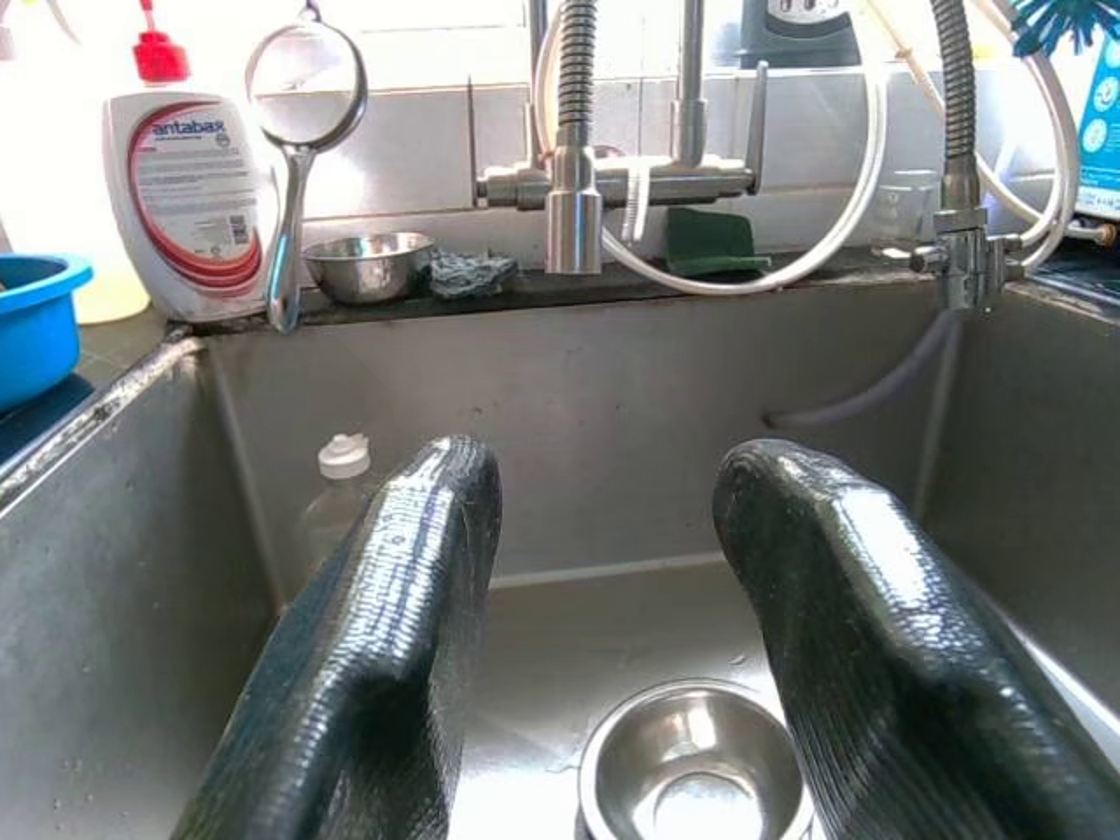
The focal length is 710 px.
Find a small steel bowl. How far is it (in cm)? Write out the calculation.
Position in the image: (359, 270)
Endpoints: (312, 275), (429, 263)
Apparent size = √((429 - 312)² + (275 - 263)²) = 118 px
Actual size ≈ 7.3 cm
Depth = focal length × actual size / apparent size = 710 × 7.3 / 118 = 43.9 cm
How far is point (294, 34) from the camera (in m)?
0.43
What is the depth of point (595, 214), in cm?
27.6
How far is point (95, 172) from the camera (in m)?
0.41
